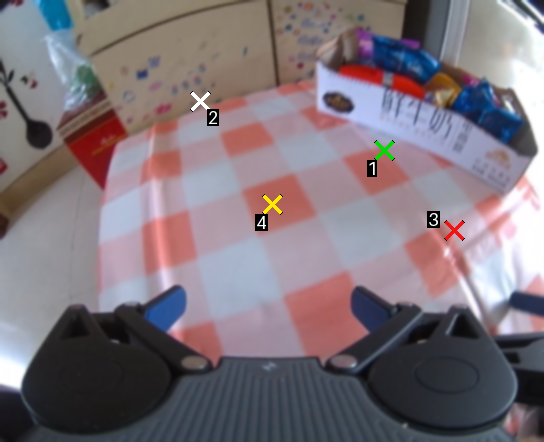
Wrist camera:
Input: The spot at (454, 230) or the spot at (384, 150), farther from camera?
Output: The spot at (384, 150) lies farther out.
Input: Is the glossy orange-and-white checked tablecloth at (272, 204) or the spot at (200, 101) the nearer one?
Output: The glossy orange-and-white checked tablecloth at (272, 204), I think.
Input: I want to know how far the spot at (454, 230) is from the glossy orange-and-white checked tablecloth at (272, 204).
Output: Around 7.1 inches, point to point.
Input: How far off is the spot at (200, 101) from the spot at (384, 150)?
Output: 11.3 inches
